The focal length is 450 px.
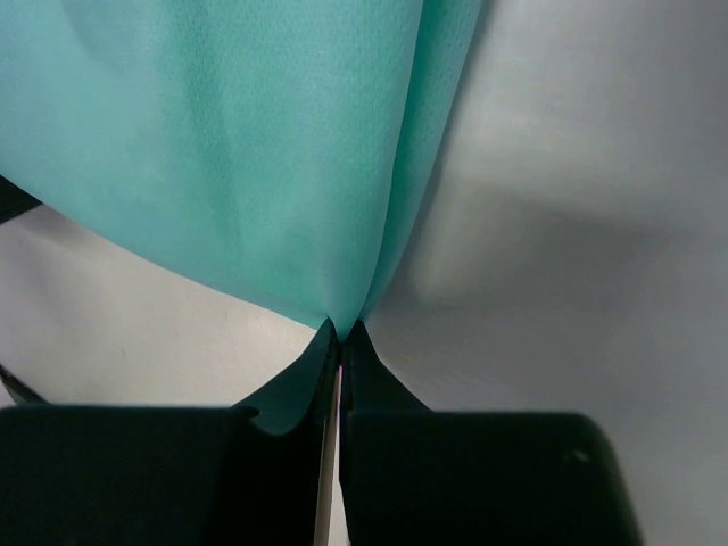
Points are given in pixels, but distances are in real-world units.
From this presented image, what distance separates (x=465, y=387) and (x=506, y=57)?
0.10m

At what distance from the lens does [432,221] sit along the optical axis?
121mm

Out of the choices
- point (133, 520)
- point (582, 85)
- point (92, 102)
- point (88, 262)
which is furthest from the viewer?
point (88, 262)

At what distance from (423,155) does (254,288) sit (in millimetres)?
85

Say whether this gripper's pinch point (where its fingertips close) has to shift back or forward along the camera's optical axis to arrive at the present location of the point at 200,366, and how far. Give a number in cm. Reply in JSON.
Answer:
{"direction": "forward", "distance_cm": 9.3}

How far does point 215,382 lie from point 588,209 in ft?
0.68

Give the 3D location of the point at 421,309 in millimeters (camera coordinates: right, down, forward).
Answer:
(18, 9, 139)

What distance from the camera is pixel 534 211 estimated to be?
10.5cm

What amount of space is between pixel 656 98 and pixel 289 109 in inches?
3.36

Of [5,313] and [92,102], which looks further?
[5,313]

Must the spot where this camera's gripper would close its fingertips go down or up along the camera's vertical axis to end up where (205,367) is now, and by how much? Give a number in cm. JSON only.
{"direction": "down", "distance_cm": 3.1}

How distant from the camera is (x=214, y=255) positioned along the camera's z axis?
168 millimetres

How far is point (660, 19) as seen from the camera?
77 millimetres

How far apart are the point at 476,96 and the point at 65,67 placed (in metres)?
0.15

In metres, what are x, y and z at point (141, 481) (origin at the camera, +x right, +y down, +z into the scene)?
(-0.015, 0.014, 0.030)

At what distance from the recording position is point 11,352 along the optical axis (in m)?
0.47

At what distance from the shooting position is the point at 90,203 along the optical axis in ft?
0.62

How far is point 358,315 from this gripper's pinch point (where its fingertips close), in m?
0.008

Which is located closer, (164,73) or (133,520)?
(133,520)

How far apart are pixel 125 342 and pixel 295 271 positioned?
0.631ft

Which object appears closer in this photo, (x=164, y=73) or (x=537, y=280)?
(x=537, y=280)

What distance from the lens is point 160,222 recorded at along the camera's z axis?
175 millimetres

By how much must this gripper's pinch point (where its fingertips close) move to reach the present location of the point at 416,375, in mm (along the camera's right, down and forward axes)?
(25, 17, 6)

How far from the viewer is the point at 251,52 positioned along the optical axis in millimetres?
118

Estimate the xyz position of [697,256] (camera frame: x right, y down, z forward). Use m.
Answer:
(0.070, -0.005, 0.092)

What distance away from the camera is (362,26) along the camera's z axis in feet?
0.32

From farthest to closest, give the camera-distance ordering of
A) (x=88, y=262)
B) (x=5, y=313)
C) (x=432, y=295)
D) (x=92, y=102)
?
(x=5, y=313) → (x=88, y=262) → (x=92, y=102) → (x=432, y=295)
